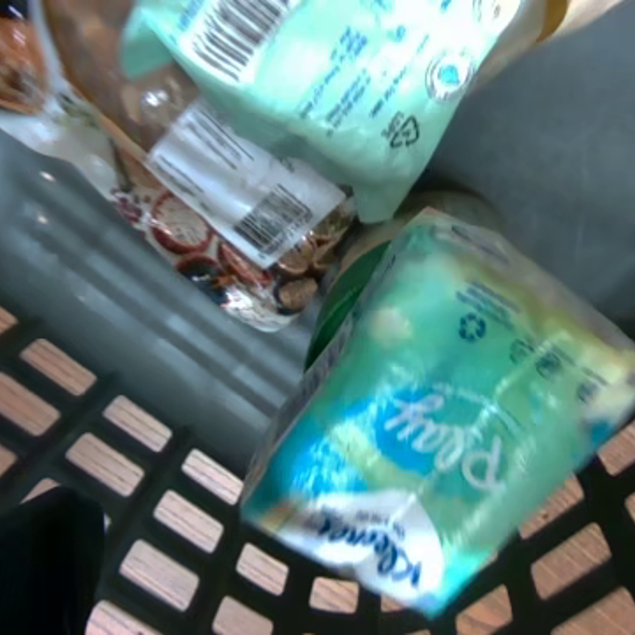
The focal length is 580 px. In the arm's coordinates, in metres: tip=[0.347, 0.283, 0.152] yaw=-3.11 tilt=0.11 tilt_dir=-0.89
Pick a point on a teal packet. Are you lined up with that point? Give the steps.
Teal packet: pixel (475, 381)
Where the gripper would land: (370, 462)
Gap right in the picture ≈ 0.019 m
Gap up in the picture ≈ 0.019 m
Picture right, in the arm's axes = (cos(yaw), sin(yaw)) = (cos(-3.11), sin(-3.11)) = (-1.000, -0.032)
Picture up, in the arm's axes = (-sin(yaw), cos(yaw)) = (0.032, -1.000)
Move = gap right × picture right + gap up × picture up = 0.019 × (-1.000, -0.032) + 0.019 × (0.032, -1.000) = (-0.018, -0.020) m
Target = tip + move = (0.347, 0.283) + (-0.018, -0.020) = (0.329, 0.263) m
Distance to move = √((-0.018)² + (-0.020)²) = 0.027 m
Lined up (within 0.02 m)? 0.027 ≥ 0.02, so no
